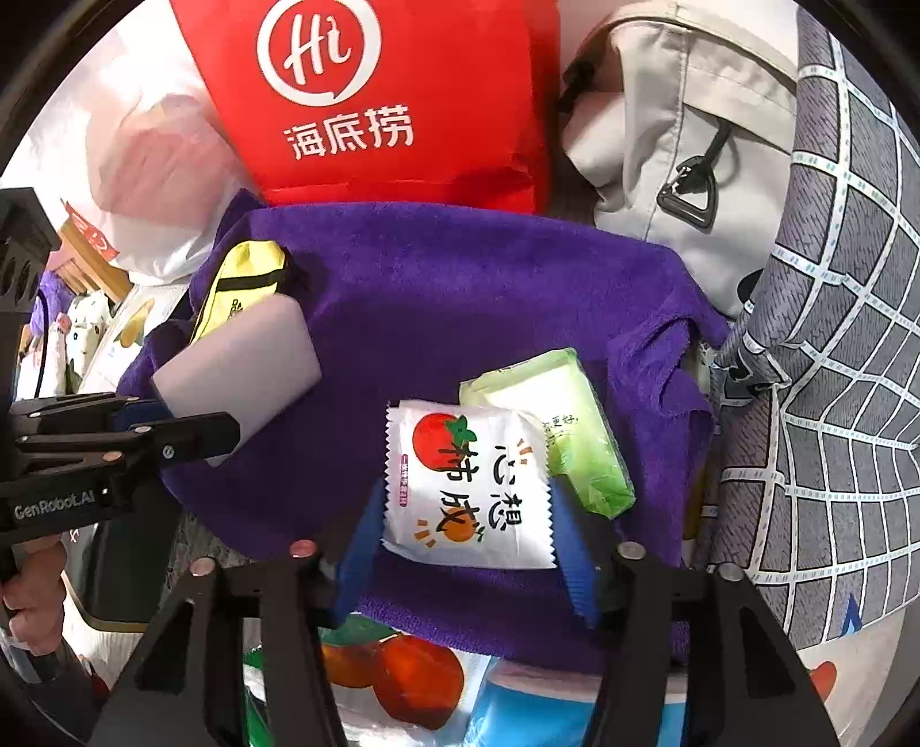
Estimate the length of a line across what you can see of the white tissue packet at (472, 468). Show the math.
Physical size ~ 5.9 cm
Endpoints: (468, 568), (475, 405)
Apparent size = sqrt((475 - 468)**2 + (568 - 405)**2) = 163 px
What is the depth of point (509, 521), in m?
0.113
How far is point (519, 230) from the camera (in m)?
0.185
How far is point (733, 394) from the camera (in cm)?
13.8
